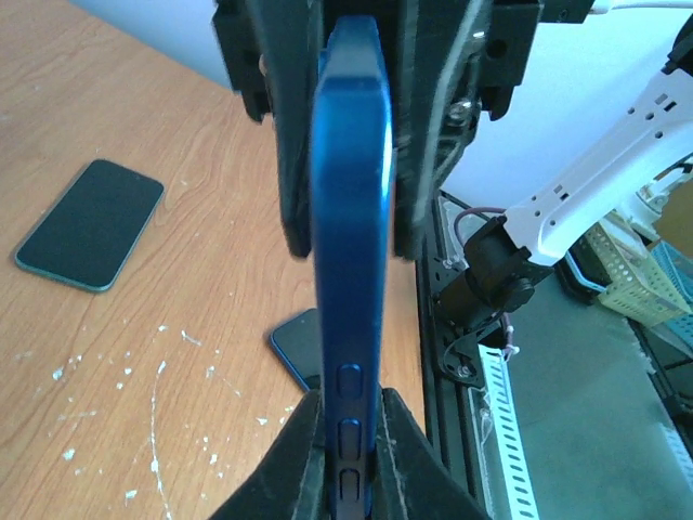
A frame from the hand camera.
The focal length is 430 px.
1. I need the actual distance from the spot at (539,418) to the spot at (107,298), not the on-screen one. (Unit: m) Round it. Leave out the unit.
0.50
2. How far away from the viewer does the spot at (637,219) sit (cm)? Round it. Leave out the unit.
120
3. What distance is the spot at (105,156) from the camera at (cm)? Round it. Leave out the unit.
43
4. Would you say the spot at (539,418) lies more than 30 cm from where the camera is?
Yes.
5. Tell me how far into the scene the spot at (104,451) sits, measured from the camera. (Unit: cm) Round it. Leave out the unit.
28
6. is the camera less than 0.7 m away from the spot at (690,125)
Yes.
